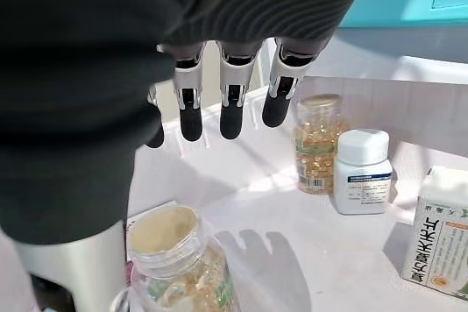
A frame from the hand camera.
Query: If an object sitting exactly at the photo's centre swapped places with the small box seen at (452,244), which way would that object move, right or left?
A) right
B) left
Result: A
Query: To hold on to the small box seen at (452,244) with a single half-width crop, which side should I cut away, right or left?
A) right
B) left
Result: B
